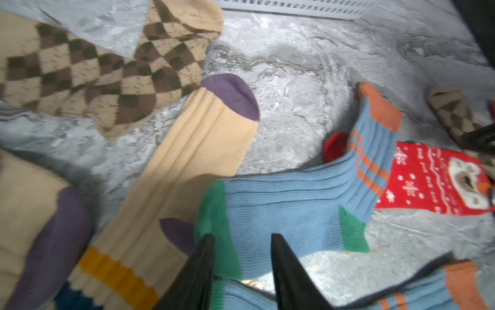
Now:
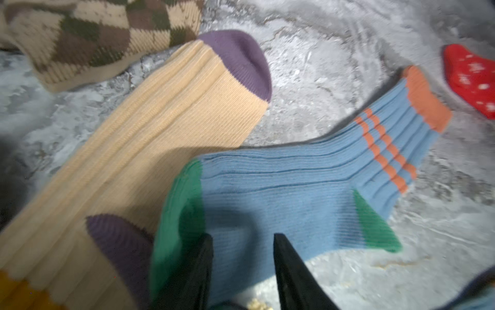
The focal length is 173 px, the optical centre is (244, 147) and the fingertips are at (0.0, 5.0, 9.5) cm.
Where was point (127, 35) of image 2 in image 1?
[154, 98]
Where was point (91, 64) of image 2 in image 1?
[134, 121]
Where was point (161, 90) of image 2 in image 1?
[184, 129]
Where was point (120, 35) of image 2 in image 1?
[150, 99]
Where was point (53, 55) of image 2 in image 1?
[115, 121]
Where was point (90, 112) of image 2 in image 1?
[129, 151]
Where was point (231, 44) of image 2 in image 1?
[225, 84]
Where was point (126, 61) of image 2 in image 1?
[153, 113]
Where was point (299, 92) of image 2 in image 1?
[279, 121]
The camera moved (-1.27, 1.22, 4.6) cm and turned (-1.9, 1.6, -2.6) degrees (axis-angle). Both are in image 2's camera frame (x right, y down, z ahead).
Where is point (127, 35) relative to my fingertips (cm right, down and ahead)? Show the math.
In image 1: (154, 98)
Lens distortion: small
Corrected for the turn = (154, 98) rotated by (1.9, -1.6, 2.6) degrees = (149, 87)
Parallax in y = 87 − 35 = 52 px
Pixels from centre = 87 − 147 = -60 px
Depth = (focal length × move down − pixels from centre × move ahead) ÷ parallax = (173 × 1.22 − (-60) × 4.6) ÷ 52 = (211.06 − (-276)) ÷ 52 = 487.06 ÷ 52 = 9.4 cm
Right of the camera ≈ -6.3 cm
Down from the camera ≈ -5.7 cm
From the fingertips = (right, down, depth) − fingertips = (-6.3, -5.7, 9.4) − (0.0, 5.0, 9.5) = (-6.3, -10.7, -0.1) cm
Between the fingers? no
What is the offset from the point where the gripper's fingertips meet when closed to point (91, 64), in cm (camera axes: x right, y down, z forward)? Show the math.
In image 1: (134, 121)
Lens distortion: small
Corrected for the turn = (134, 121) rotated by (1.9, -1.6, 2.6) degrees = (128, 109)
Parallax in y = 109 − 64 = 45 px
Pixels from centre = 109 − 147 = -38 px
Depth = (focal length × move down − pixels from centre × move ahead) ÷ parallax = (173 × 1.22 − (-38) × 4.6) ÷ 45 = (211.06 − (-174.8)) ÷ 45 = 385.86 ÷ 45 = 8.6 cm
Right of the camera ≈ -7.6 cm
Down from the camera ≈ -3.9 cm
From the fingertips = (right, down, depth) − fingertips = (-7.6, -3.9, 8.6) − (0.0, 5.0, 9.5) = (-7.6, -8.9, -0.9) cm
Between the fingers? no
